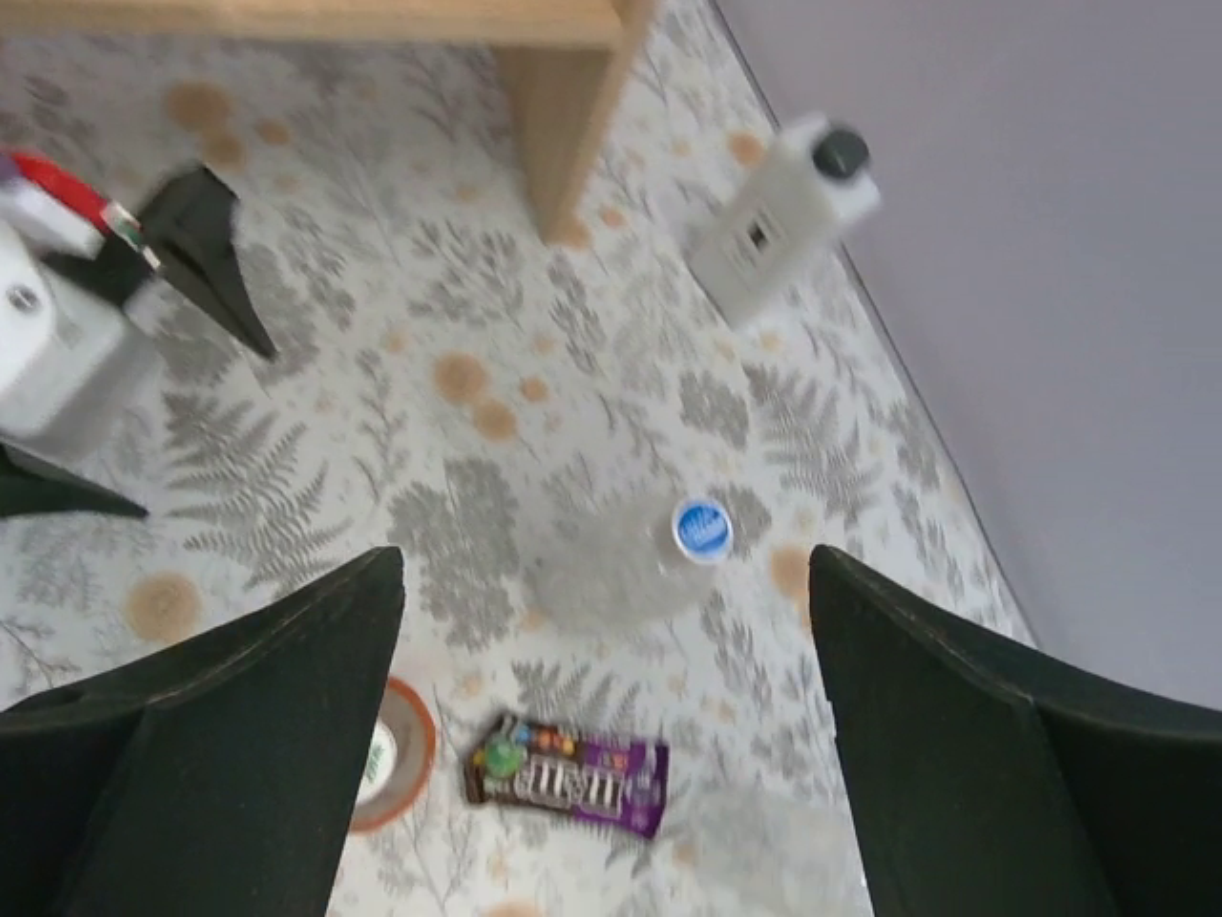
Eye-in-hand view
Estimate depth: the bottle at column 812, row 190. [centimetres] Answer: 47.9 centimetres.
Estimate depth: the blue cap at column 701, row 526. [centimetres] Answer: 32.9 centimetres.
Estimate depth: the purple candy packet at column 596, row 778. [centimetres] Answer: 47.4 centimetres.
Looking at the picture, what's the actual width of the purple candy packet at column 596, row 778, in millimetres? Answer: 49 millimetres.
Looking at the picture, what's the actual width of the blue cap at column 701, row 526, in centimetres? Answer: 2.7 centimetres.
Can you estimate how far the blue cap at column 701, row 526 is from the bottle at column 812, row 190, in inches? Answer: 10.6 inches.
